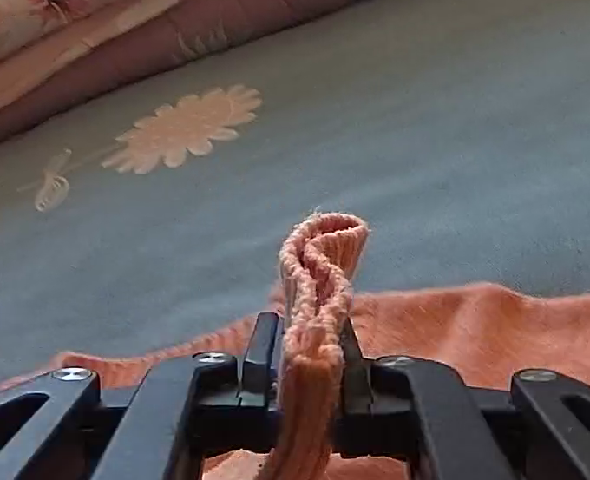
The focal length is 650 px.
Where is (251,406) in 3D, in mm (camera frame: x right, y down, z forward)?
(-7, 26, 100)

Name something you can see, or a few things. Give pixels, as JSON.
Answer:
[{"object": "ribbed sleeve cuff", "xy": [321, 269]}]

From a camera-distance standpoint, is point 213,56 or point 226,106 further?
point 213,56

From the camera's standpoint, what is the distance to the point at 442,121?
0.387 m

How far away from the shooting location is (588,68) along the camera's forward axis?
0.367m

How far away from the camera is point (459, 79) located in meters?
0.425

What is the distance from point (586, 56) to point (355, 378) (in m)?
0.353

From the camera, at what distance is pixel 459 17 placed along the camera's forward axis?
52.0 centimetres

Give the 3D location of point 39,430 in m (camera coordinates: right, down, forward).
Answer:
(-0.031, 0.024, 0.072)

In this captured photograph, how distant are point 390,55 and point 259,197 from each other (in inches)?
7.59

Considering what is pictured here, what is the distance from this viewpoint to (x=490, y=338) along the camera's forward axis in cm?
22.8

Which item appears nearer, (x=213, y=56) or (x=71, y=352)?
(x=71, y=352)

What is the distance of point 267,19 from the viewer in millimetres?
682

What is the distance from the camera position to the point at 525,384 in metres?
0.089

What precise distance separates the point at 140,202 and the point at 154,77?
312 mm

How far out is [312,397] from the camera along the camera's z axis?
10.1 centimetres

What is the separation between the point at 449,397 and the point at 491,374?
0.136 metres

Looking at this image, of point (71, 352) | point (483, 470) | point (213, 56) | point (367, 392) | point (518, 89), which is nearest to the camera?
point (483, 470)
